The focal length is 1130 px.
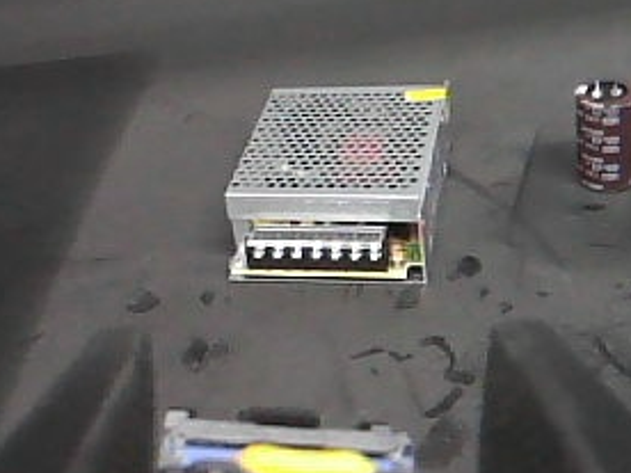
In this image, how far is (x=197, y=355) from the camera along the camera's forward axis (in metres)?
0.513

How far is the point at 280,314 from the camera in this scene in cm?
52.9

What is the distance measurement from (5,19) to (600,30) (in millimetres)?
450

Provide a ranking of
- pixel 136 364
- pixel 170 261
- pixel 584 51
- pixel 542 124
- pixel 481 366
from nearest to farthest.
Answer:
pixel 136 364
pixel 481 366
pixel 170 261
pixel 542 124
pixel 584 51

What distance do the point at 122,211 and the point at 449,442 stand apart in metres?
0.248

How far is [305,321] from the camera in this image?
1.712ft

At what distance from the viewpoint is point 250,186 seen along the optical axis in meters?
0.545

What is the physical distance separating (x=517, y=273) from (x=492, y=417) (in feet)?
1.380

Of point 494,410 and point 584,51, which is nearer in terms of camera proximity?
point 494,410

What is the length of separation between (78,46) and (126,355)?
728 mm

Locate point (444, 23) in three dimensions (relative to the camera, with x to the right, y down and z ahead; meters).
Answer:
(0.088, -0.144, 0.755)

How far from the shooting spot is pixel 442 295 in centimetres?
52.4

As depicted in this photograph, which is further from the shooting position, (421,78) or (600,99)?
(421,78)

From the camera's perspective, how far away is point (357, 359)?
1.631 feet

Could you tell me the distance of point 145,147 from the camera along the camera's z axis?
0.673 m

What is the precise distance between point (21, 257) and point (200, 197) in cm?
9.8

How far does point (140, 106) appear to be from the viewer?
0.716 m

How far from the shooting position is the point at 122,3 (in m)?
0.861

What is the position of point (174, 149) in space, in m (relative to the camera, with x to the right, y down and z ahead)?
(-0.083, -0.051, 0.665)

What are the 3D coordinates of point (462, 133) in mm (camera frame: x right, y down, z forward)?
(83, -58, 637)

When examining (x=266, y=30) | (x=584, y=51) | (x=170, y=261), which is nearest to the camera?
(x=170, y=261)

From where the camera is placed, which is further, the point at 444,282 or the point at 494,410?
the point at 444,282

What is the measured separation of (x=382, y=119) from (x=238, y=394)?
0.564 feet
